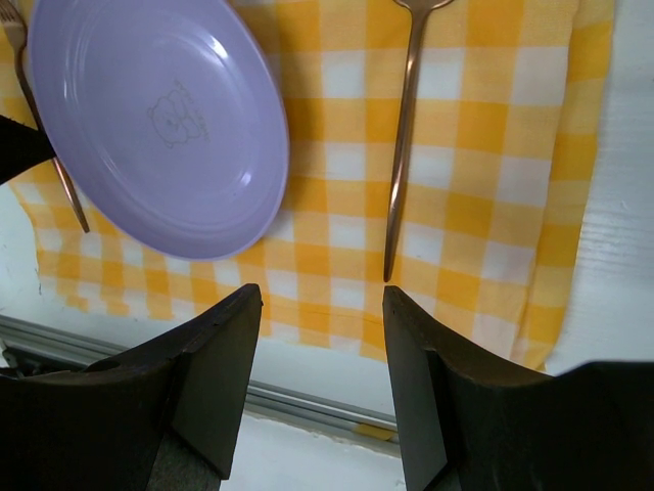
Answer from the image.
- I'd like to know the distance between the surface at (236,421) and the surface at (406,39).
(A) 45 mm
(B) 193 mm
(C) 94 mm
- (B) 193 mm
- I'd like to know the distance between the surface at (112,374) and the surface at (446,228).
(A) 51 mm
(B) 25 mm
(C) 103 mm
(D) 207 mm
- (D) 207 mm
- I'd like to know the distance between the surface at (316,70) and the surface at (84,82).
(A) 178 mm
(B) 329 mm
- (A) 178 mm
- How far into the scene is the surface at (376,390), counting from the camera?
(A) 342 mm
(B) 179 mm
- (A) 342 mm
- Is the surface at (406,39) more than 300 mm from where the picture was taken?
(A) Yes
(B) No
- (B) No
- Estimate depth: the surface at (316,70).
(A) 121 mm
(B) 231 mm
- (B) 231 mm
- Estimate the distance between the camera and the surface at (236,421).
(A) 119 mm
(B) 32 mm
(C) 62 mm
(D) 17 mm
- (A) 119 mm
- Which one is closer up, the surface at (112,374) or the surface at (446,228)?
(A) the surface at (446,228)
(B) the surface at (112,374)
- (B) the surface at (112,374)
